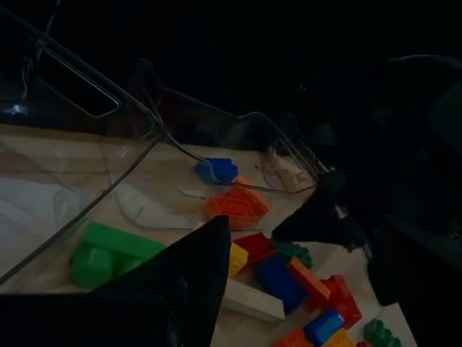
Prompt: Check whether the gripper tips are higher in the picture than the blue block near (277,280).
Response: Yes.

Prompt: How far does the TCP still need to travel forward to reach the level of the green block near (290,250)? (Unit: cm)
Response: That'd be 26.9 centimetres.

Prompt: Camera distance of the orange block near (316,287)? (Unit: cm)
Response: 37.3 centimetres or so.

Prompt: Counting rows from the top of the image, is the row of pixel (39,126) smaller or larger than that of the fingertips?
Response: The row number is smaller for pixel (39,126).

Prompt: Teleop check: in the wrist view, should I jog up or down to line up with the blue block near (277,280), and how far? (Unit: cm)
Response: Just 18.1 centimetres down.

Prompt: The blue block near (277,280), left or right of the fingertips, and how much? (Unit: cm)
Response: About 1.2 centimetres to the left, I think.

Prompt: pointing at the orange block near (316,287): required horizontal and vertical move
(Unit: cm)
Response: Move 3.4 centimetres to the right and 19.7 centimetres down to align with the orange block near (316,287).

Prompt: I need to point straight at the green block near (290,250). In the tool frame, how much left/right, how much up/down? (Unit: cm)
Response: In the gripper's frame, pointing the fingers straight at the green block near (290,250) calls for a shift of 0.5 centimetres to the right and 18.3 centimetres down.

